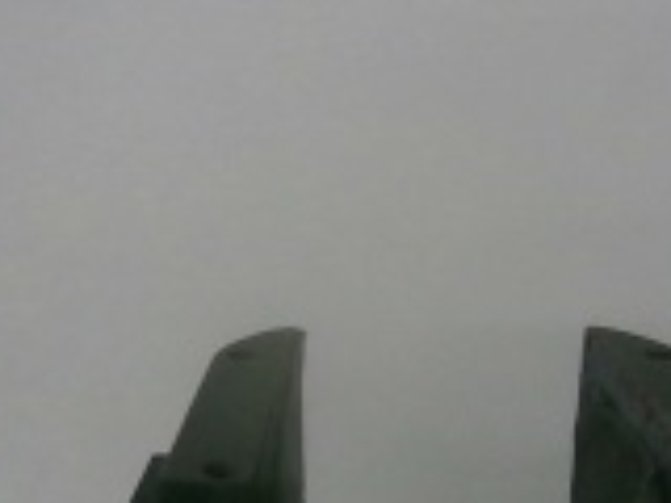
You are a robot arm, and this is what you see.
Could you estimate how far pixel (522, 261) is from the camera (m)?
Approximately 0.176 m.
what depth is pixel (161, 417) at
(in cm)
Approximately 17.2 cm.
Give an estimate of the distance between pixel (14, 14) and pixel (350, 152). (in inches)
Approximately 6.2 in.
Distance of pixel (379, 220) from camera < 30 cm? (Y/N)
Y.
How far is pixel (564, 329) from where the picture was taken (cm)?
Approximately 16.2 cm.
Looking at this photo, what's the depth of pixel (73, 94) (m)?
Approximately 0.267 m.
